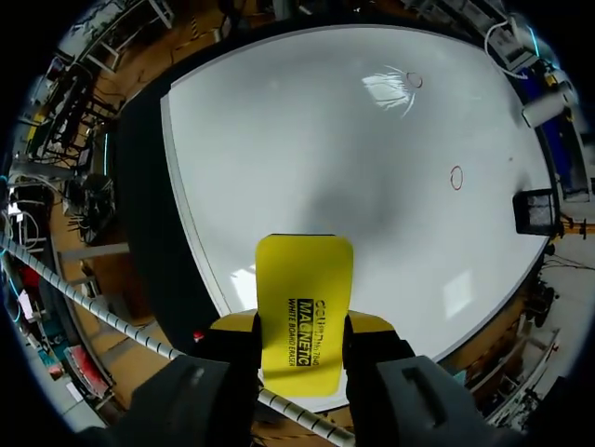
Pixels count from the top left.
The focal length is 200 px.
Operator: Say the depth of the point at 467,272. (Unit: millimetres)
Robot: 203mm
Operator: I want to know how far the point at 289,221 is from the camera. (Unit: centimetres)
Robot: 20.7cm
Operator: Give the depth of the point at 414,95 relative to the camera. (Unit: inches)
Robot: 7.8in
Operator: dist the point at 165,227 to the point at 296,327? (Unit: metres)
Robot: 0.222m
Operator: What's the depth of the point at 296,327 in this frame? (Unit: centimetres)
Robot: 9.0cm
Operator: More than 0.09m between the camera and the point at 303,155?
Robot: Yes
